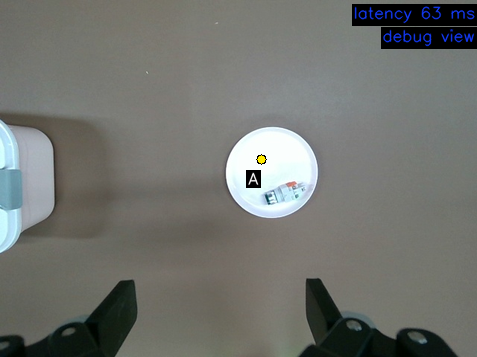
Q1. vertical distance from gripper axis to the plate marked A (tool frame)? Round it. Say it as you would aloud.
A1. Up: five centimetres.

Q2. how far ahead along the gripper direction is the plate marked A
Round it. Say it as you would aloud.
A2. Forty-four centimetres.

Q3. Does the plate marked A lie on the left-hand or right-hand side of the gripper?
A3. Right.

